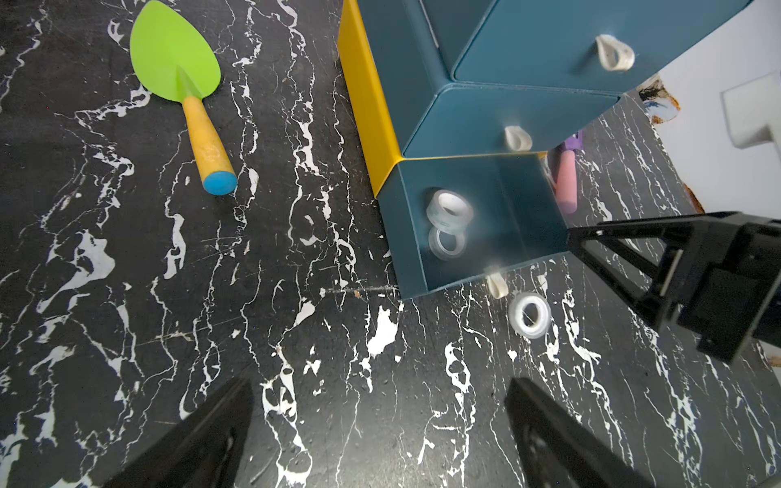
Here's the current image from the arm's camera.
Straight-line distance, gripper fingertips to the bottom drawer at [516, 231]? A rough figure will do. 0.30 m
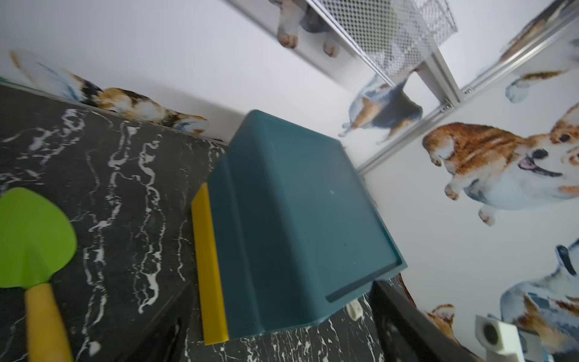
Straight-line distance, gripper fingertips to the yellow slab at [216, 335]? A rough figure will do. 0.21 m
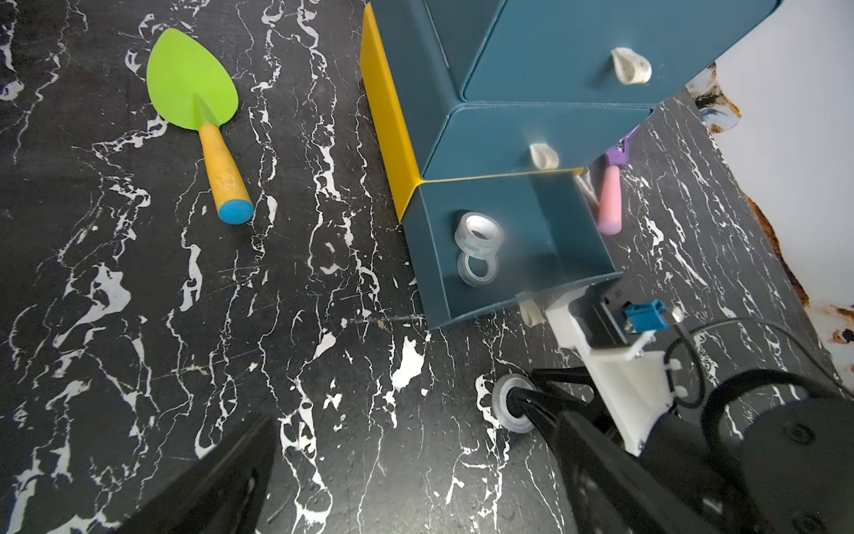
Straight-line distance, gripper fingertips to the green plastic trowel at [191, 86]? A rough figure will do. 0.36 m
